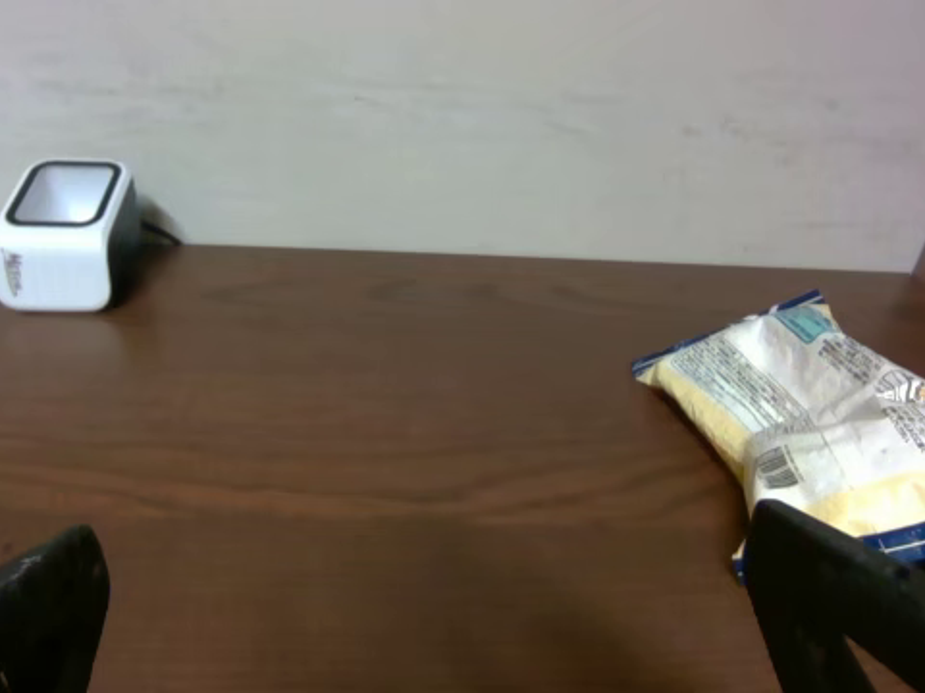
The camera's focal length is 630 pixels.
Measured from the camera, the packet is 12.1 inches away.
Seen from the wrist camera, the packet is offset from the fingertips by 8.4 inches right.
Along the tool axis, the white barcode scanner sits beyond the tool tip by 14.2 inches.
To be in line with the white barcode scanner, the fingertips should slide 9.9 inches left.
